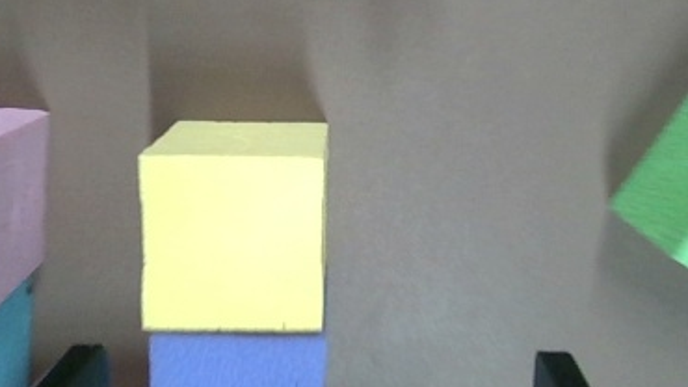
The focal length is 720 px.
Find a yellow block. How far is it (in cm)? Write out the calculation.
Position in the image: (233, 192)
Edge pixels: (144, 225), (323, 228)
Size in pixels = √((323 - 144)² + (228 - 225)²) = 179 px
True size ≈ 5.7 cm
Distance from the camera = focal length × true size / size in pixels = 720 × 5.7 / 179 = 22.9 cm
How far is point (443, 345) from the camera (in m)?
0.312
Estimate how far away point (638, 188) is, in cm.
29.2
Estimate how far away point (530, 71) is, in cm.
29.4
